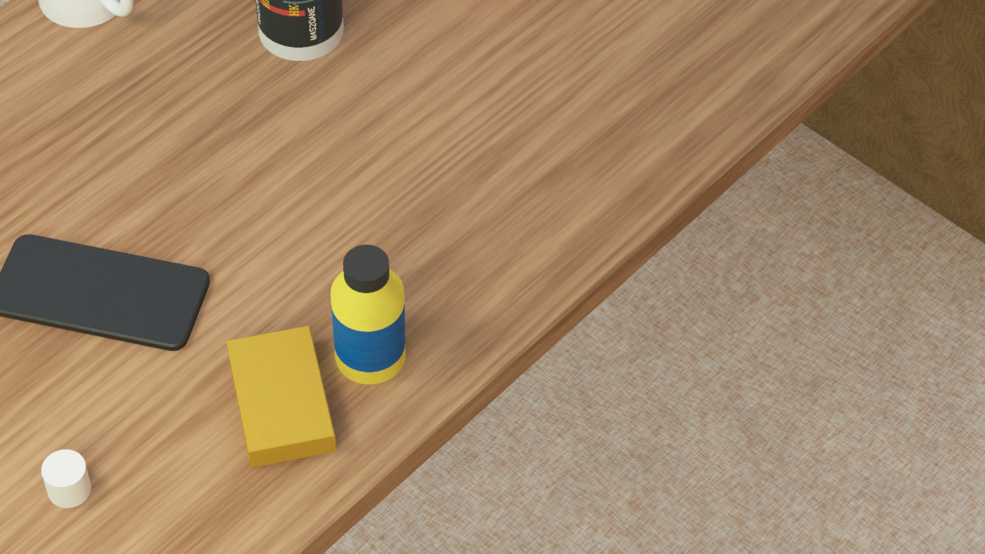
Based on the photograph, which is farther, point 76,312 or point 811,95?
point 811,95

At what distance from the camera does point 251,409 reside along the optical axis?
137.8 cm

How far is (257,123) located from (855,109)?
120.4 centimetres

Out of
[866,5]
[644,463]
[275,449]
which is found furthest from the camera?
[644,463]

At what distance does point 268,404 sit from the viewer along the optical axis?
1381 millimetres

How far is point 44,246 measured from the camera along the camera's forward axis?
1.47m

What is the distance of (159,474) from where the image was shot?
53.98 inches

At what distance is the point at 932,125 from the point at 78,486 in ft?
4.72

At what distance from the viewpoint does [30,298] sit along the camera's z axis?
144.4cm

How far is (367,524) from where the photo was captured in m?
2.31

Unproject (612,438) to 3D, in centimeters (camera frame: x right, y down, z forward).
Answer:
(13.8, 18.6, 237.8)

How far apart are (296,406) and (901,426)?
3.890 feet

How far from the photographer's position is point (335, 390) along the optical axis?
1.41 metres

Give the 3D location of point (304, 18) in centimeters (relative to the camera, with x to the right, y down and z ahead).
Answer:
(-14.1, -19.5, 155.6)

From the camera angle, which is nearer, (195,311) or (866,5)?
(195,311)

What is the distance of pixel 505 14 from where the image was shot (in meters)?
1.63

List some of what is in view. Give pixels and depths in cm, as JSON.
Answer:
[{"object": "bottle", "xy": [368, 317], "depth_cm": 135.6}, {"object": "phone", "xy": [101, 292], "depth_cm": 144.9}]

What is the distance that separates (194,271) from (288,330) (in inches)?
3.64
